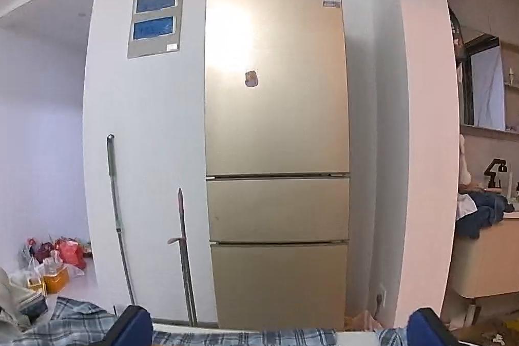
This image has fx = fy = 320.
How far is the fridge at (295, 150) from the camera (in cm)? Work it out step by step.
Physical size ≈ 51.4 cm
Edge pixels: (206, 152), (349, 149)
Apparent size = sqrt((349 - 206)^2 + (152 - 149)^2) = 143 px
Depth = focal length * physical size / apparent size = 320 * 51.4 / 143 = 115.0 cm
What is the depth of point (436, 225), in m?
1.207
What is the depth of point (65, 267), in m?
2.411
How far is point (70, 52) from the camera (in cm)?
264.1
